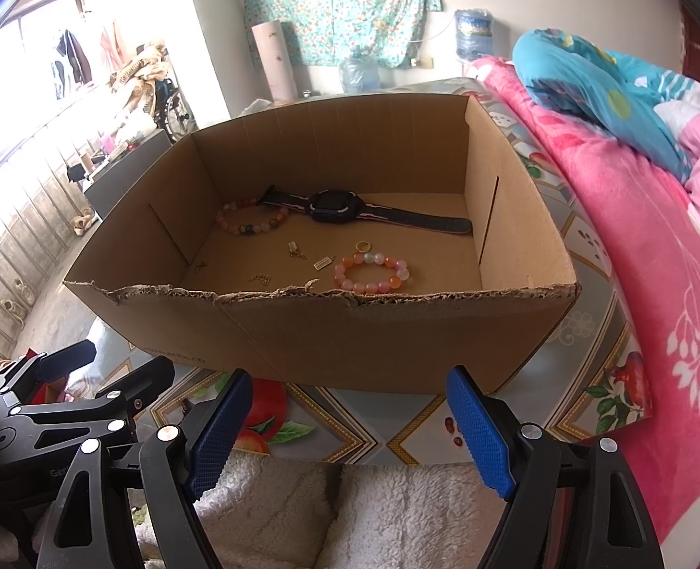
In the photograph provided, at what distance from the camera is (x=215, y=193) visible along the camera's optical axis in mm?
321

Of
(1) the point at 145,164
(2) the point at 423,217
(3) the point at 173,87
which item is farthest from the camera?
(3) the point at 173,87

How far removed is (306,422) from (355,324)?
104 millimetres

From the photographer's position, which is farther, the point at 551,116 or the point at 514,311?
the point at 551,116

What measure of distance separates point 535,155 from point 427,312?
33.9 centimetres

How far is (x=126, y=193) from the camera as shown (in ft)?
0.63

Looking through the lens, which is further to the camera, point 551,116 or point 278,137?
point 551,116

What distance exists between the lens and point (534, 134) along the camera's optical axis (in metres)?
0.37

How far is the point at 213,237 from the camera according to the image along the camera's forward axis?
30.6 centimetres

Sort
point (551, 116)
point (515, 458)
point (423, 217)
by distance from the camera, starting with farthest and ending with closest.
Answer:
point (551, 116)
point (423, 217)
point (515, 458)

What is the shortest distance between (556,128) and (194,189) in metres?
0.52

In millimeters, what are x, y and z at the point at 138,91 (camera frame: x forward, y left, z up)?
(1236, 1374, 1285)

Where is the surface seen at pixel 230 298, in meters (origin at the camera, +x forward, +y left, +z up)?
(0.103, 0.044, -0.005)

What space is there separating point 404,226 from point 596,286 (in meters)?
0.18

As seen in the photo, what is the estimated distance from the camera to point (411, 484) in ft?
0.49

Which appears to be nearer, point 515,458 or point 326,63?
point 515,458

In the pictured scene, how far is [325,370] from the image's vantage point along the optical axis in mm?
151

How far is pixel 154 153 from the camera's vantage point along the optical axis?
1.18 meters

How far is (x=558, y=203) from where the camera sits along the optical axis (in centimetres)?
23.5

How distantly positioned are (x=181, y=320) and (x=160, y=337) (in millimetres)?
53

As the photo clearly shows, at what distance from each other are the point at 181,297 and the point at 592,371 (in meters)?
0.24

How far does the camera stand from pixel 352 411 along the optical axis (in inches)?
6.77

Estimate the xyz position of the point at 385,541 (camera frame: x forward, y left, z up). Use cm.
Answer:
(13.5, -2.2, -16.4)
